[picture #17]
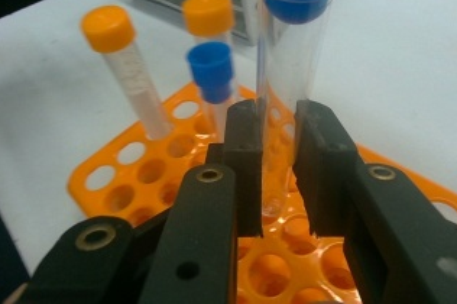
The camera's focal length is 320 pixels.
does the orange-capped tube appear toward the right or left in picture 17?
Left.
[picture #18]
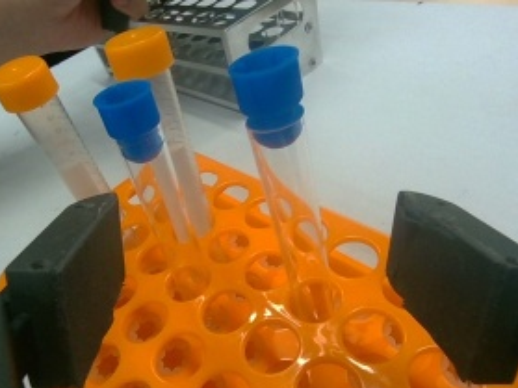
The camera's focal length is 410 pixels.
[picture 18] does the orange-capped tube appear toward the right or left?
Left.
